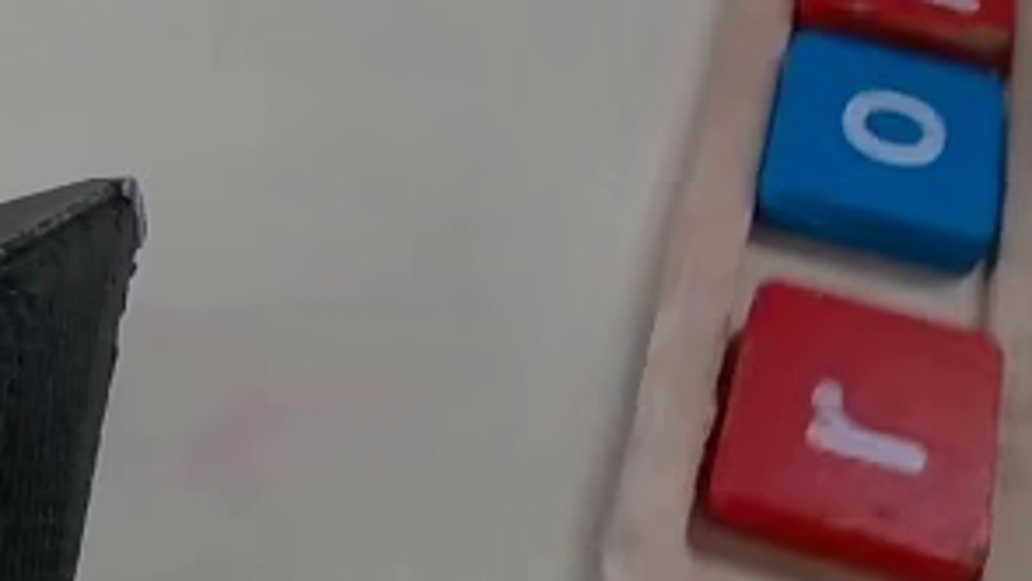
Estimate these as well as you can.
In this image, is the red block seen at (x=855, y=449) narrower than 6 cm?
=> yes
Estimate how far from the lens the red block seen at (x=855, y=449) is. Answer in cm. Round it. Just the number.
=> 16
